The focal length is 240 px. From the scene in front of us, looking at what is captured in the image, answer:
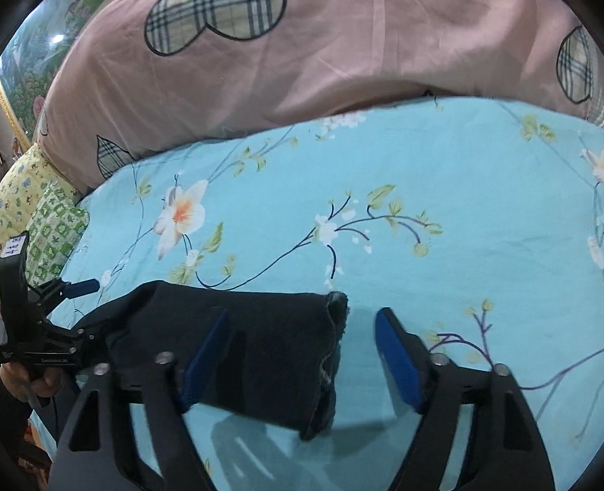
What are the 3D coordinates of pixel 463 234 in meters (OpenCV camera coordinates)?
(0.110, -0.008, 0.138)

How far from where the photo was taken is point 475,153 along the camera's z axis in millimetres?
166

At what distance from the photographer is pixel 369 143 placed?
0.730 ft

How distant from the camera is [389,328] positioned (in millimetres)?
98

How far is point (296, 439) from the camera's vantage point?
108mm

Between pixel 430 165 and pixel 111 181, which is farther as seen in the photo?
pixel 111 181

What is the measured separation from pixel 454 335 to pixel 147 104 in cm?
48.2

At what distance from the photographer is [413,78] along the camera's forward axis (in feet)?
0.698

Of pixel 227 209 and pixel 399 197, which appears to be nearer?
pixel 399 197

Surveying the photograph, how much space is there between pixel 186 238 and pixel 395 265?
231 millimetres

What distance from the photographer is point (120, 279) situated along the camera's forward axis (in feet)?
0.906

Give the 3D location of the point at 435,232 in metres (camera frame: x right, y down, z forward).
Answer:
(0.092, -0.009, 0.148)

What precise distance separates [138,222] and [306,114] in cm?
30.8

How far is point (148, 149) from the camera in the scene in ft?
1.219

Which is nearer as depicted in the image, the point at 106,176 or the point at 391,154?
the point at 391,154

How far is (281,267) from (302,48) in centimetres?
27.0

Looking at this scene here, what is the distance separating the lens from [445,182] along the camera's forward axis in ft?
0.542

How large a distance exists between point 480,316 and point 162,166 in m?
0.463

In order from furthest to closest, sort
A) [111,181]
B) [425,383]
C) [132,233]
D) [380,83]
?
[111,181]
[132,233]
[380,83]
[425,383]

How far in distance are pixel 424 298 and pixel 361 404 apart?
0.071 m

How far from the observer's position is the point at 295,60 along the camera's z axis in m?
0.242

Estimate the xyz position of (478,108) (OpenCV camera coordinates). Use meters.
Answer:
(0.202, -0.159, 0.187)

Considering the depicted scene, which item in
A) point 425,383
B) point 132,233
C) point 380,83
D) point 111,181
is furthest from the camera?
point 111,181
